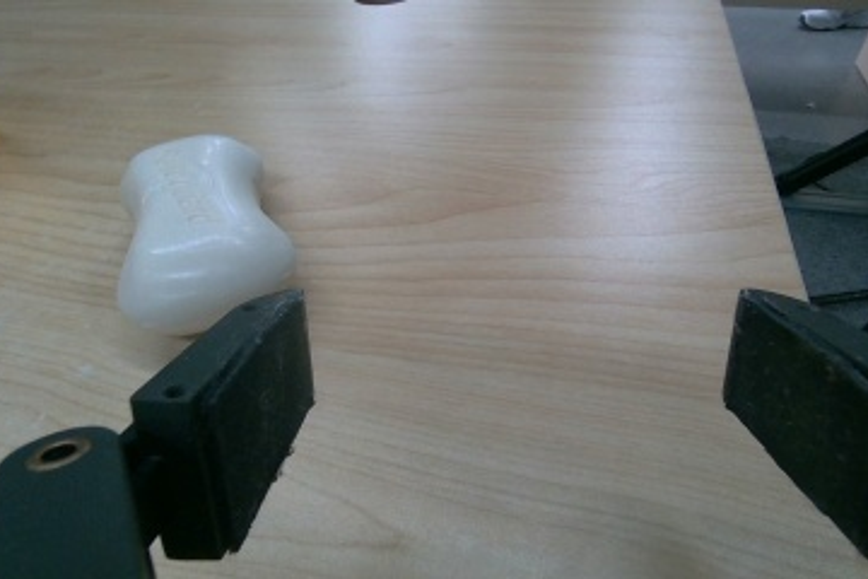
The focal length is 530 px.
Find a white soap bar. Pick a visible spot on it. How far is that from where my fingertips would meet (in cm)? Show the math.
Where the fingertips would meet: pixel (518, 319), depth ≈ 11.2 cm
White soap bar: pixel (213, 256), depth ≈ 15.1 cm
Forward = object depth - fingertip depth = 15.1 - 11.2 = 3.9 cm
Right of the fingertips ≈ -8.5 cm
Down from the fingertips ≈ -1.6 cm
Distance = sqrt(forward^2 + right^2 + down^2) = sqrt(3.9^2 + (-8.5)^2 + (-1.6)^2) = 9.5 cm
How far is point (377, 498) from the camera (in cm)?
12.5
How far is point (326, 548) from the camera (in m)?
0.12
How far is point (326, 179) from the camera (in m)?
0.23
